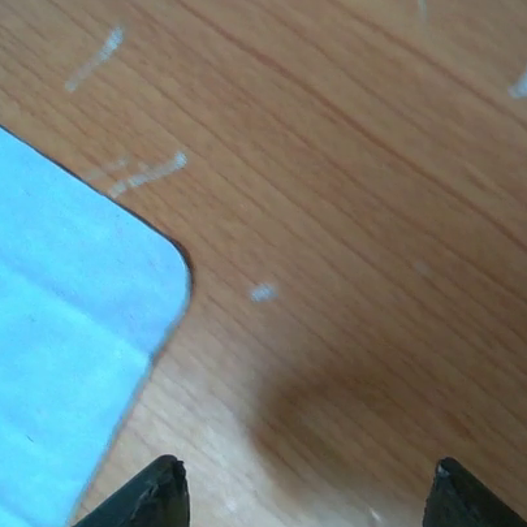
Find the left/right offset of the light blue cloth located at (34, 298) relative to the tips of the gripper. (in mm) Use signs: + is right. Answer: -67
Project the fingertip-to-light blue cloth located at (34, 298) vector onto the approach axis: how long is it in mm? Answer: 40
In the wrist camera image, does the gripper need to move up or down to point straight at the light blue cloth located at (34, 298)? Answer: up
